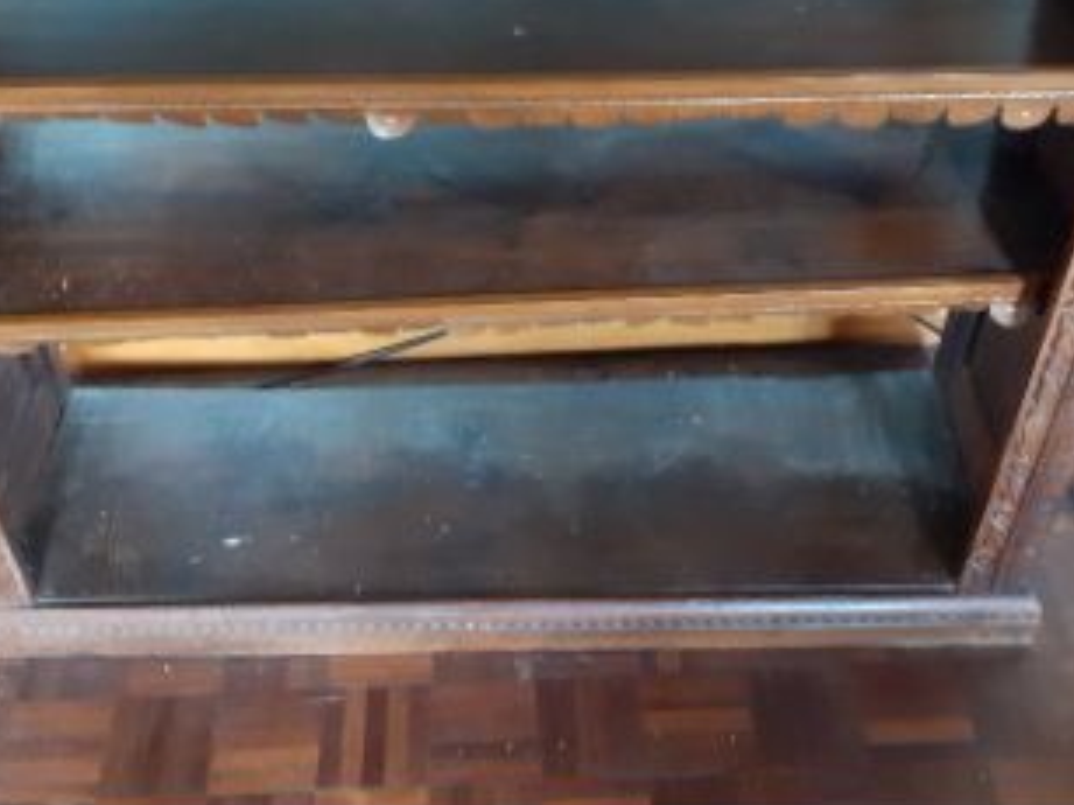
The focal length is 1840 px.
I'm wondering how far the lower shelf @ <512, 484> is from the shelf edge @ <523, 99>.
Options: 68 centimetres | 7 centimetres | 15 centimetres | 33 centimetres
68 centimetres
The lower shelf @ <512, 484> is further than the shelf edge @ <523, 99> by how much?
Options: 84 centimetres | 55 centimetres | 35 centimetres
55 centimetres
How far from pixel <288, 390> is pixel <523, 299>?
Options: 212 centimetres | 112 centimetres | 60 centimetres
60 centimetres
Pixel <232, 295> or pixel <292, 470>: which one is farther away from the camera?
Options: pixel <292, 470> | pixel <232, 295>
pixel <292, 470>
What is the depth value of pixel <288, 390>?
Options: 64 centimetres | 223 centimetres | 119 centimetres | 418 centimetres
223 centimetres
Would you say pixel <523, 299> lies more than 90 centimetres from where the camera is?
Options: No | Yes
Yes
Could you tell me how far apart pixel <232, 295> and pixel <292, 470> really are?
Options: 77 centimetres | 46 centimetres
46 centimetres
